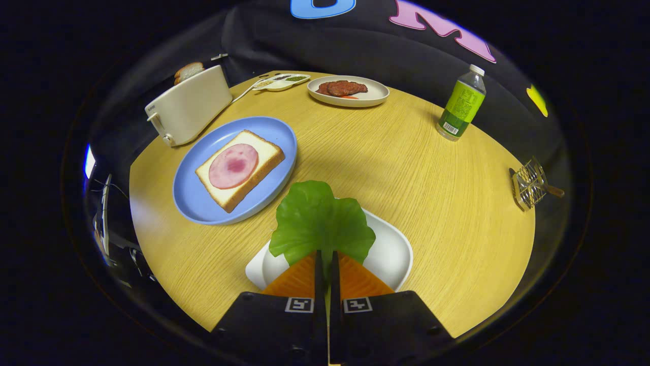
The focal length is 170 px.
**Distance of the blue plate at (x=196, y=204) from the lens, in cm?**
18.3 cm

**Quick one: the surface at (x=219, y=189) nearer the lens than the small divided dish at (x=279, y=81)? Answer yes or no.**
yes

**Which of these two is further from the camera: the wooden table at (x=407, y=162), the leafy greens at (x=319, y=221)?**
the wooden table

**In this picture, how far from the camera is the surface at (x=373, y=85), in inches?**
14.0 in

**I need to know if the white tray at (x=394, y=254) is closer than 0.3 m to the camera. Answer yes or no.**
yes

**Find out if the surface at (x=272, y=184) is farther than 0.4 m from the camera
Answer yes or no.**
no

